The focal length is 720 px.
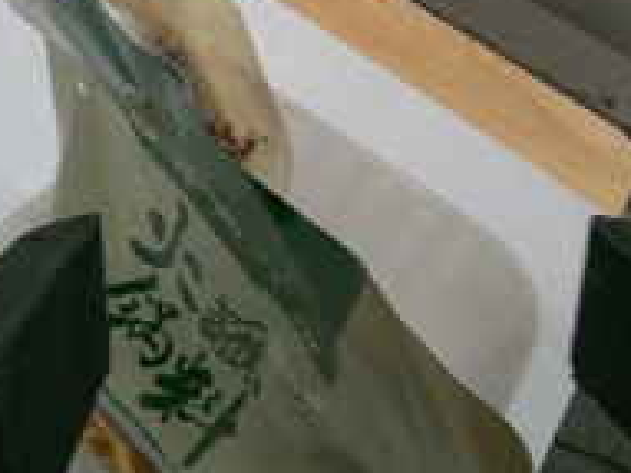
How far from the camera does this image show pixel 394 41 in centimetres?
42.1

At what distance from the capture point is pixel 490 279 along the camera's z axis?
215 millimetres

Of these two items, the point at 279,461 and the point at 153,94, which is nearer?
the point at 153,94

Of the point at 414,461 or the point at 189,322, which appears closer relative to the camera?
the point at 414,461

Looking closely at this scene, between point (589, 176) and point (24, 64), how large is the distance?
0.969 ft

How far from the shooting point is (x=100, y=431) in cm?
18.7

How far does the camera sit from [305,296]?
11.8cm

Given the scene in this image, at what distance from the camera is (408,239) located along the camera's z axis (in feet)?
0.73

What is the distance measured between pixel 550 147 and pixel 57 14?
13.21 inches

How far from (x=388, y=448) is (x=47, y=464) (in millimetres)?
72

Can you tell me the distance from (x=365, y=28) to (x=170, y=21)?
0.31 metres

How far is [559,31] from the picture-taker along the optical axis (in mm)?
1511

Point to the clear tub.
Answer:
[441, 266]

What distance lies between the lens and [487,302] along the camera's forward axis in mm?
218

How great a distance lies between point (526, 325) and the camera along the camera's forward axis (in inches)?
8.09

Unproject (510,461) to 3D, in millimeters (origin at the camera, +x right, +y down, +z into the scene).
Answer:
(33, 38, 124)

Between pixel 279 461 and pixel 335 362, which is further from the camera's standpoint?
pixel 279 461

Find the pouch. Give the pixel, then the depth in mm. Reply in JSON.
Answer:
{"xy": [242, 365], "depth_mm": 151}

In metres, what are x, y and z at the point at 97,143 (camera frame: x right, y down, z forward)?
(-0.048, -0.020, 0.153)
